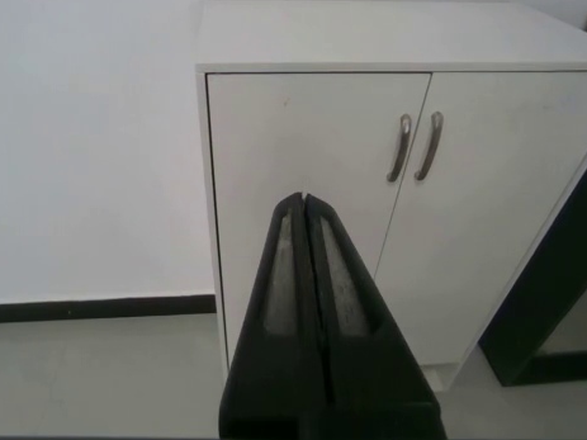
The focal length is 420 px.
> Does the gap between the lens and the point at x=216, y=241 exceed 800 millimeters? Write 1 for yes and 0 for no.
0
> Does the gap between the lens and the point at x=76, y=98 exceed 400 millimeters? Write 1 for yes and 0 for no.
1
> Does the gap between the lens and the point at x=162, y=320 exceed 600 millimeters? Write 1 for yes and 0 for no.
1
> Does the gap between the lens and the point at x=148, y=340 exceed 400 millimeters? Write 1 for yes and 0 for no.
1
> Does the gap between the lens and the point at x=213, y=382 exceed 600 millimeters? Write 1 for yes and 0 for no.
1
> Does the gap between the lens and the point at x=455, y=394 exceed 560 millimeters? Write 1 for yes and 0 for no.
1
